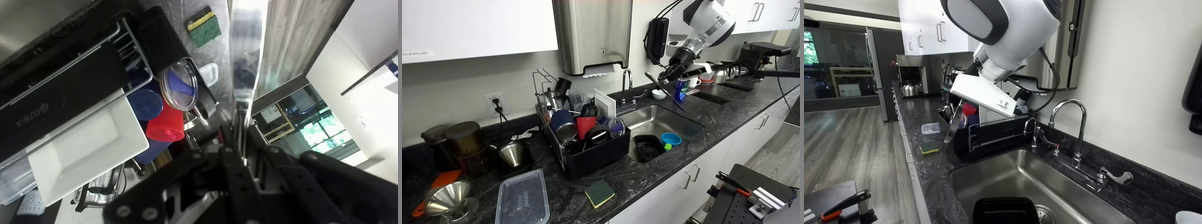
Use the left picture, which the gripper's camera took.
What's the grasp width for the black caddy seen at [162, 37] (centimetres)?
5.7 cm
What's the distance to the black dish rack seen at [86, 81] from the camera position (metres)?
0.349 m
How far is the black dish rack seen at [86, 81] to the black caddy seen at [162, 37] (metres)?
0.133 m
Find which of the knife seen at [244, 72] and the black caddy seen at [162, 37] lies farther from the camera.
The black caddy
